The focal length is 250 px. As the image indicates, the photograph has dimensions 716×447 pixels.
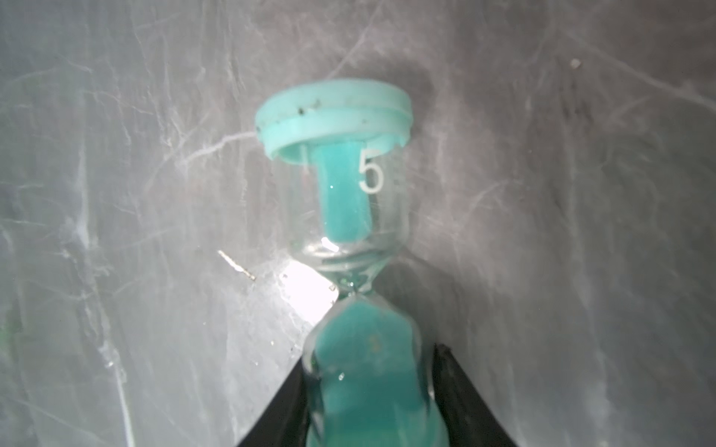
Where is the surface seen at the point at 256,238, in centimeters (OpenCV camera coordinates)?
(-4.4, 0.7, 10.2)

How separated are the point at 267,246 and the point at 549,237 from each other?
106 millimetres

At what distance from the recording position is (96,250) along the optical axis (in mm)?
111

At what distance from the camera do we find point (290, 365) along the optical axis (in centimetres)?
10.4

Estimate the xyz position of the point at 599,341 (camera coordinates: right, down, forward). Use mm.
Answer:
(85, 41, 91)

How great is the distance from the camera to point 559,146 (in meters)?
0.087

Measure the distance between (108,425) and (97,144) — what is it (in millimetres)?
119

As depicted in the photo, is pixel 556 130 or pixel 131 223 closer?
pixel 556 130

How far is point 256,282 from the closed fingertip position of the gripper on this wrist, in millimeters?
57

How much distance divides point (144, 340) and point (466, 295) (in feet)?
0.457

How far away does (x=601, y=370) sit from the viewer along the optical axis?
0.299 feet

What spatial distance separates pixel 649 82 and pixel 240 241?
0.509 ft

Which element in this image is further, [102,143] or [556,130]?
[102,143]

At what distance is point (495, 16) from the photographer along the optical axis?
0.284ft

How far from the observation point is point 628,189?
8.6cm

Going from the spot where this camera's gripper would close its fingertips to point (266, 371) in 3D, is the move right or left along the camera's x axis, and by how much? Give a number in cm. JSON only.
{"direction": "left", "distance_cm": 4.6}

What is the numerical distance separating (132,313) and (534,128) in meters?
0.178

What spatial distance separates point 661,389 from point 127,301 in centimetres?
21.4

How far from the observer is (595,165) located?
86 mm

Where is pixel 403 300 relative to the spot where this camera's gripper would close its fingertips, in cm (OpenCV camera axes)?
(1.0, -2.2, 0.3)

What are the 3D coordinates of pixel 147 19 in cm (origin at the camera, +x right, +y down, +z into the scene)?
(-8.8, -7.5, 10.1)

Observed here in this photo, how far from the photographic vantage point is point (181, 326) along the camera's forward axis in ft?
0.357

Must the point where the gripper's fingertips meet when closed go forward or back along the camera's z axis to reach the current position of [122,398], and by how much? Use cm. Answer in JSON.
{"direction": "forward", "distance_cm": 2.0}

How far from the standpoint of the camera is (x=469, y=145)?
0.297ft
